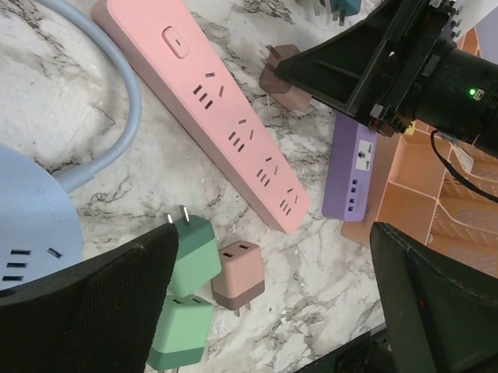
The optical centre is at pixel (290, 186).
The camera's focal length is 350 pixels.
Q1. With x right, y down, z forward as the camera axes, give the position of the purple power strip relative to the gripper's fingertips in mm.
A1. (78, -67, 236)

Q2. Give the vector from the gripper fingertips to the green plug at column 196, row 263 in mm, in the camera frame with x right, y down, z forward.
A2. (-59, 37, 96)

